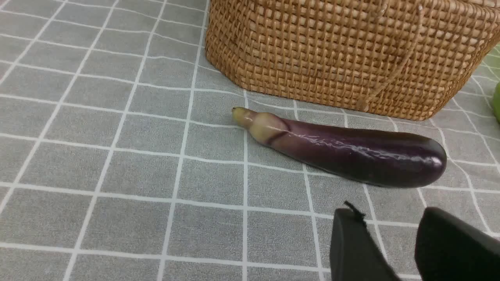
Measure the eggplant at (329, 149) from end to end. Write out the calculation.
Real span ~ 14.8 cm
Opposite edges: (252, 137), (445, 167)
Span in pixels = sqrt((445 - 252)**2 + (167 - 137)**2) = 195 px
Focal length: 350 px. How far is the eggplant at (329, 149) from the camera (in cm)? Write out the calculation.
Depth = focal length * real span / span in pixels = 350 * 14.8 / 195 = 26.6 cm
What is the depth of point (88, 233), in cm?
21.1
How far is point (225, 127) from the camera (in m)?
0.306
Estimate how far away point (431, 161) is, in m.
0.261
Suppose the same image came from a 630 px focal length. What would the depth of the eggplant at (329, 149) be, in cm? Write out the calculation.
Depth = focal length * real span / span in pixels = 630 * 14.8 / 195 = 47.8 cm
